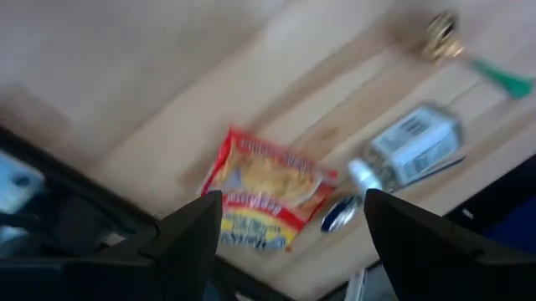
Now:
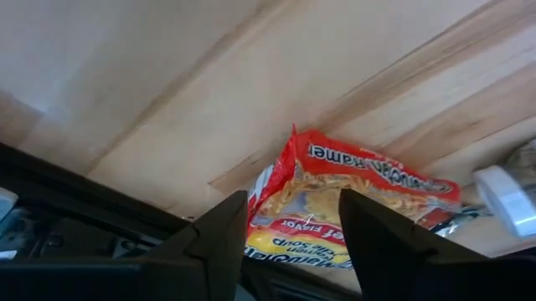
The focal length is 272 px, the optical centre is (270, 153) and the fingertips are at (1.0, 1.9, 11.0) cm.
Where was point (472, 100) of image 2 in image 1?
[330, 115]
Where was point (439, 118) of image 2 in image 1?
[316, 126]
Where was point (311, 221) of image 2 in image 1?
[246, 193]
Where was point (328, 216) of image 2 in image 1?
[256, 187]
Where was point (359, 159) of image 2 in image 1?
[273, 151]
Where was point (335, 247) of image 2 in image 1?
[265, 219]
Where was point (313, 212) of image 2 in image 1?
[246, 184]
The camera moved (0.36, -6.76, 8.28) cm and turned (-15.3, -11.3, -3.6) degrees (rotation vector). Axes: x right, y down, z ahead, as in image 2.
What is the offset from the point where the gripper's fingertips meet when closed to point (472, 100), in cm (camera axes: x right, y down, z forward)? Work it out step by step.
Match in image 1: (330, 115)
Lens distortion: small
Without the rotation = (330, 115) rotated by (15.3, 11.3, 3.6) degrees = (403, 37)
Shift in x = 403 - 472 = -69 px
Pixels from centre = 403 - 270 = 133 px
Depth = (focal length * move right - pixels from centre * move ahead) / shift = (272 * 0.36 - 133 * 8.28) / (-69) = (97.92 - 1101.24) / (-69) = -1003.32 / (-69) = 14.5 cm
Right of the camera = (x - centre x) * depth / focal length = (472 - 270) * 14.5 / 272 = 10.8 cm
Down from the camera = (y - centre y) * depth / focal length = (100 - 153) * 14.5 / 272 = -2.8 cm
Offset = (right, down, depth) - fingertips = (10.8, -2.8, 14.5) - (1.0, 1.9, 11.0) = (9.8, -4.7, 3.5) cm
Would closing now pinch that exact spot? no
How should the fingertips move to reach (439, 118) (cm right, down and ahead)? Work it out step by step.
Match in image 1: (316, 126)
Lens distortion: small
Without the rotation = (316, 126) rotated by (15.3, 11.3, 3.6) degrees = (384, 50)
Shift in y = 50 - 118 = -68 px
Pixels from centre = 50 - 153 = -103 px
Depth = (focal length * move down - pixels from centre * move ahead) / shift = (272 * (-6.76) - (-103) * 8.28) / (-68) = (-1838.72 - (-852.84)) / (-68) = -985.88 / (-68) = 14.5 cm
Right of the camera = (x - centre x) * depth / focal length = (439 - 270) * 14.5 / 272 = 9.0 cm
Down from the camera = (y - centre y) * depth / focal length = (118 - 153) * 14.5 / 272 = -1.9 cm
Offset = (right, down, depth) - fingertips = (9.0, -1.9, 14.5) - (1.0, 1.9, 11.0) = (8.0, -3.8, 3.5) cm
Would closing now pinch that exact spot? no
